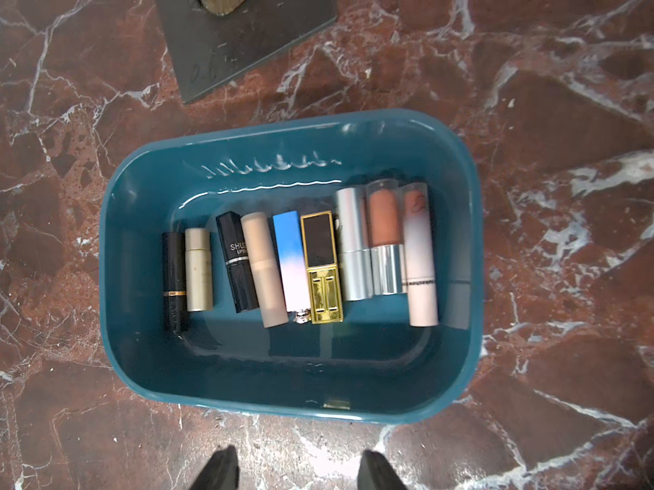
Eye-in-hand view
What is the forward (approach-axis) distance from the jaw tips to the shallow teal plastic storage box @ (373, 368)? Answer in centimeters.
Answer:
12.2 centimeters.
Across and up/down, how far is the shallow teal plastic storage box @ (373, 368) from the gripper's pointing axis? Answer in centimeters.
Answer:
5.6 centimeters right, 7.1 centimeters down.
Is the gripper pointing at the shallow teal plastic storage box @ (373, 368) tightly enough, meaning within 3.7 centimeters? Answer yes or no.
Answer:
No.
